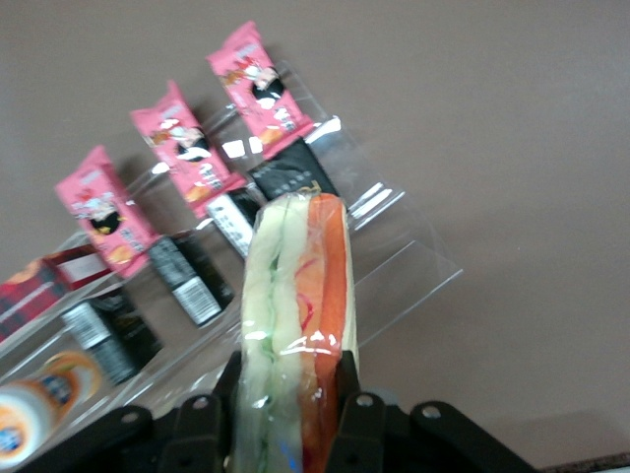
Using depth, how far is the point at column 112, row 375 from the point at column 259, row 114?
roughly 9.9 inches
Let me check the distance from the point at column 307, row 81 to the point at column 407, row 152.
roughly 5.2 inches
Which of the point at column 407, row 152 or the point at column 112, row 375 is the shorter distance from the camera?
the point at column 112, row 375
distance from camera to the point at column 175, row 309?
roughly 16.9 inches
Work out how far the point at column 380, row 79 is from the camera's viewpoint.
roughly 16.0 inches
